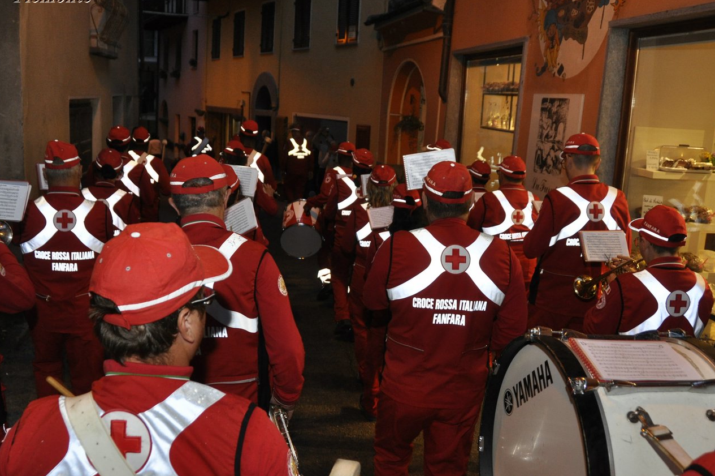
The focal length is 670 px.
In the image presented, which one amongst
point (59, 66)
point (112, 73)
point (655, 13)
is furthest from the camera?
point (112, 73)

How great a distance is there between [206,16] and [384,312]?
29.8m

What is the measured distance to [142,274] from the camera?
1.78 m

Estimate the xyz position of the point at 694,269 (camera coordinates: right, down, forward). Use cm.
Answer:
(277, 26, 556)

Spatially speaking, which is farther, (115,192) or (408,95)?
(408,95)

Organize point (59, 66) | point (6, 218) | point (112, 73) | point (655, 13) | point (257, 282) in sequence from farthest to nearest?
point (112, 73) > point (59, 66) > point (655, 13) > point (6, 218) > point (257, 282)

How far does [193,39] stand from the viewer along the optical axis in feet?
109

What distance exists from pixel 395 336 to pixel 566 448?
1.56m

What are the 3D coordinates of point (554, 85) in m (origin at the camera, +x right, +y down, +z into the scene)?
(2.41, -1.86, 8.31)

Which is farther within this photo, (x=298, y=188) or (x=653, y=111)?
(x=298, y=188)

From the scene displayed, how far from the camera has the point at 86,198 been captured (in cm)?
540

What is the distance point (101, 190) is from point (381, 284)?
4498 millimetres

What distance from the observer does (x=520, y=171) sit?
707cm

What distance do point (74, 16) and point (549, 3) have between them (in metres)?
7.73

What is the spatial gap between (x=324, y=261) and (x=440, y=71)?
483 cm

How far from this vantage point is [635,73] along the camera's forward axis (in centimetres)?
683

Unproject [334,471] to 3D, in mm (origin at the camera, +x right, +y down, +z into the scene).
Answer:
(-73, 747, 2143)

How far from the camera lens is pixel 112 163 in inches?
342

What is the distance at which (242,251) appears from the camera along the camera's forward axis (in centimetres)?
336

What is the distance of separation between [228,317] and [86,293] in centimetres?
199

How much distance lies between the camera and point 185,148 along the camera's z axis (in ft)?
62.7

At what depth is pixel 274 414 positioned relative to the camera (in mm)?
3449

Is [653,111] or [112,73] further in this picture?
[112,73]
